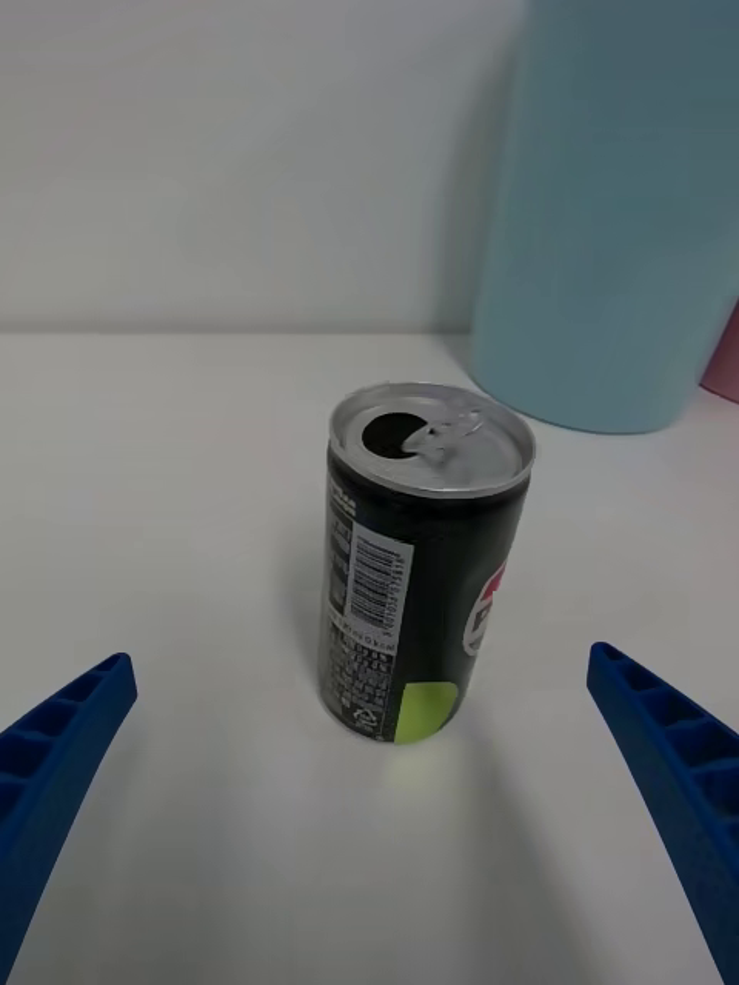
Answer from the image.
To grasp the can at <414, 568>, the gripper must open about 48 millimeters.
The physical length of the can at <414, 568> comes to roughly 111 millimeters.
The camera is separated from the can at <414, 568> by 146 millimeters.
